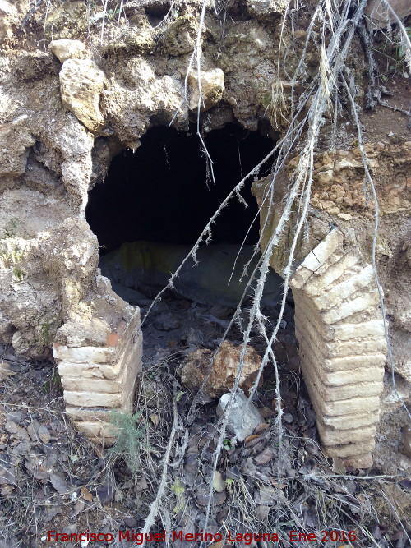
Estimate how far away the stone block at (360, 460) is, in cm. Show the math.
Endpoints: (344, 465), (372, 460)
Physical span ≈ 18.5 cm
Span in the image = sqrt((372 - 344)^2 + (465 - 460)^2) = 28 px
Focal length ≈ 380 px
Depth = focal length * physical span / span in the image = 380 * 18.5 / 28 = 251.1 cm
